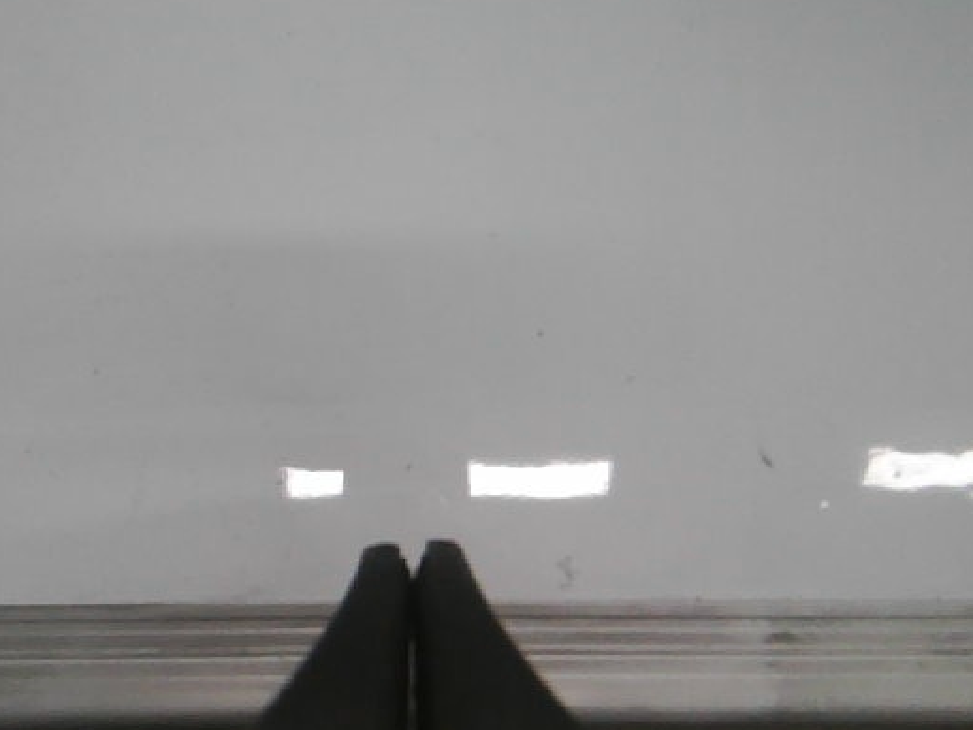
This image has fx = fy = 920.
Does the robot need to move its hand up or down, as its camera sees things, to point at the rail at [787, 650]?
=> It's down.
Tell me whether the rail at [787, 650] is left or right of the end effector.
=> Right, I think.
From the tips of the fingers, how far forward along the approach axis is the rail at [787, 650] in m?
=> 0.034 m.
